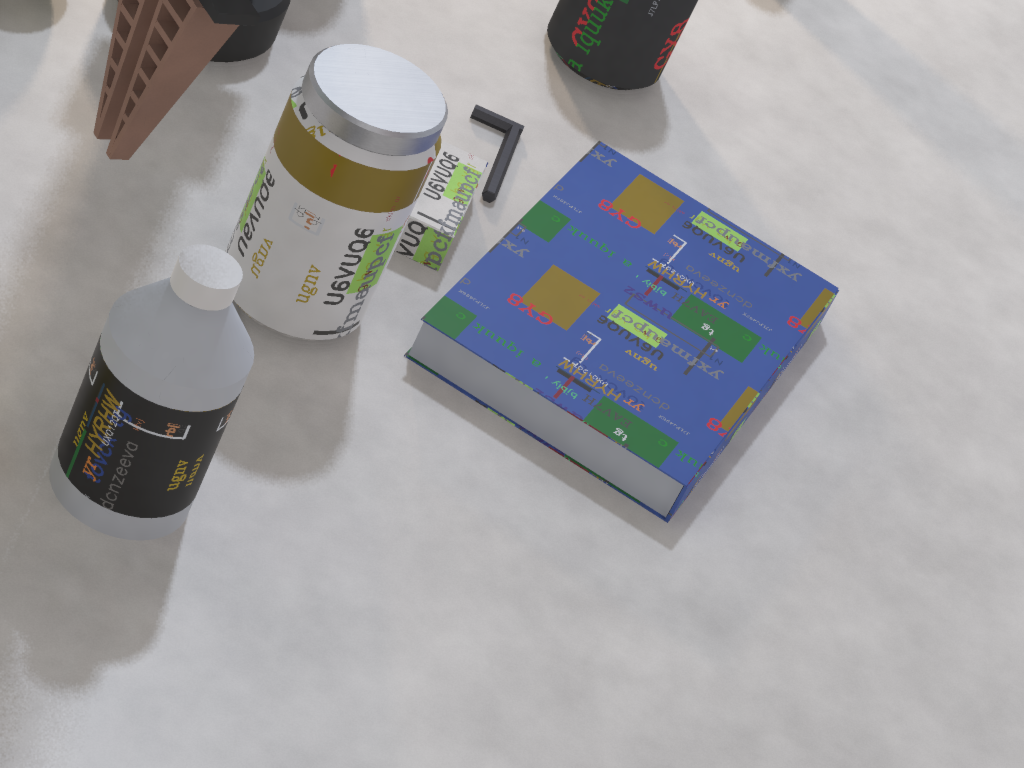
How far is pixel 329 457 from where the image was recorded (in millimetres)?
1572

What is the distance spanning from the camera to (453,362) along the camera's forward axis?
1.646m

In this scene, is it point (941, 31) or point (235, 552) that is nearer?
point (235, 552)

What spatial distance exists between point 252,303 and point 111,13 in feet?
0.845

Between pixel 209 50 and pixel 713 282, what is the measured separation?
1.369 feet

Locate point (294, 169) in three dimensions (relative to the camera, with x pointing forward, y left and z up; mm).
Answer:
(1571, 108, 107)

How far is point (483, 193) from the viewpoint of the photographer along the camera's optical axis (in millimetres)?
1786

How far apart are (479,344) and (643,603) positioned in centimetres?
16.6

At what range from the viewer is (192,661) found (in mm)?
1430

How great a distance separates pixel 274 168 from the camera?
1.585 m

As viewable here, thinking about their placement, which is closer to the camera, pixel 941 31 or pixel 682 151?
pixel 682 151

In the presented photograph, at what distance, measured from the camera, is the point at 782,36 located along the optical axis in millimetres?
2055

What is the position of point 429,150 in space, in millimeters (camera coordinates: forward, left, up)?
(1579, 41, 117)

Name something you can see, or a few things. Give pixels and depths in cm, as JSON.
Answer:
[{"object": "hex key", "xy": [504, 149], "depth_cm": 182.1}, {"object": "book", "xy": [624, 328], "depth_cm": 170.0}]

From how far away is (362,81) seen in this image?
1572 millimetres

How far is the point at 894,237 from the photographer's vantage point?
192.3cm

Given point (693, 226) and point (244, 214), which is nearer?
point (244, 214)

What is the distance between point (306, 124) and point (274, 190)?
0.044m
